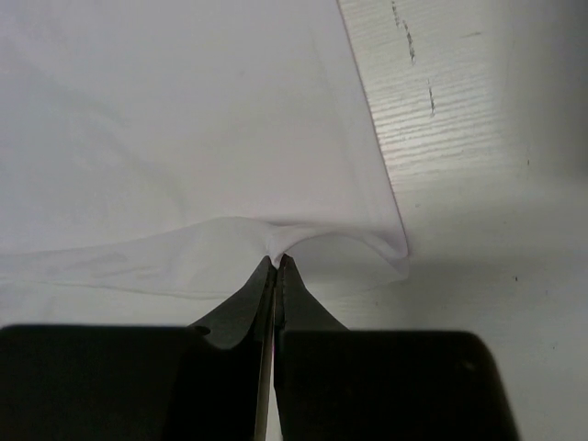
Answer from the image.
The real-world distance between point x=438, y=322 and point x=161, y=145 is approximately 23.3 centimetres.
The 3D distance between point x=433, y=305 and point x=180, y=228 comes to 18.9 centimetres.
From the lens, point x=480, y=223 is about 20.6 centimetres away.
